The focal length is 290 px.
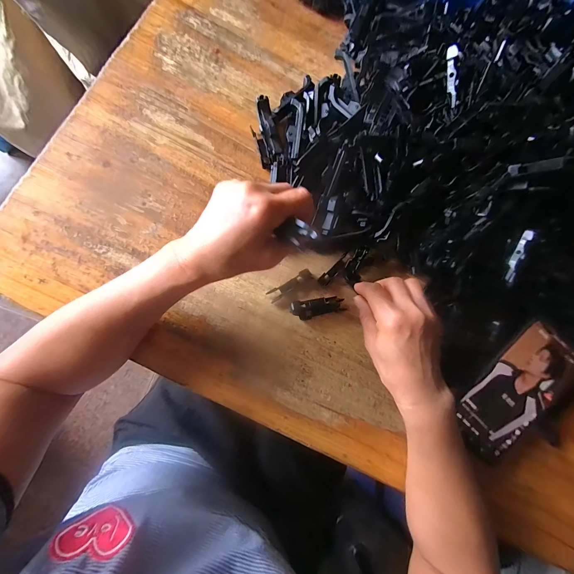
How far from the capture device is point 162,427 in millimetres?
420

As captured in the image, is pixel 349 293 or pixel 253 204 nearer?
pixel 253 204

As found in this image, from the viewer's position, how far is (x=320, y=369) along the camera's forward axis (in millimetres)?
318

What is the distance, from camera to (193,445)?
40.8 centimetres

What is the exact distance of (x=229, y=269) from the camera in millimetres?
230

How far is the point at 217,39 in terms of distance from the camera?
0.358m

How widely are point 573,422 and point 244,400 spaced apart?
381 millimetres

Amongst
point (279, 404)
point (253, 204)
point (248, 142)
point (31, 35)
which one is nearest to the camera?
point (253, 204)

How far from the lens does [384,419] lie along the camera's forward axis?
316 mm

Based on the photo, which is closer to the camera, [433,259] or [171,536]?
[171,536]

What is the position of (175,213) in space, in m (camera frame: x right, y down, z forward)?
(-0.126, -0.083, 0.323)

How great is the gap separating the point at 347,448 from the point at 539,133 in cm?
35.6

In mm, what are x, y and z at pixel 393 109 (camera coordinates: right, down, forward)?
(108, -180, 291)

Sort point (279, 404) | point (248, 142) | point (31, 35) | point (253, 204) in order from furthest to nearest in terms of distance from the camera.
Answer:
1. point (31, 35)
2. point (248, 142)
3. point (279, 404)
4. point (253, 204)

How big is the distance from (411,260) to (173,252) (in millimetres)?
256

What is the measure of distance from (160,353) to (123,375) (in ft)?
2.822

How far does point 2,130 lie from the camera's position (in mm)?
780

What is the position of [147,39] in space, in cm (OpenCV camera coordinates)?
(-16.9, -29.9, 34.6)

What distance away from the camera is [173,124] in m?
0.336

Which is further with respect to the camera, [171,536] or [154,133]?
[154,133]

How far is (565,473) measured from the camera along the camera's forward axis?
12.85 inches

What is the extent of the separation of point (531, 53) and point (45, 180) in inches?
19.75

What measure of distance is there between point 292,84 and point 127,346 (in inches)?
14.22
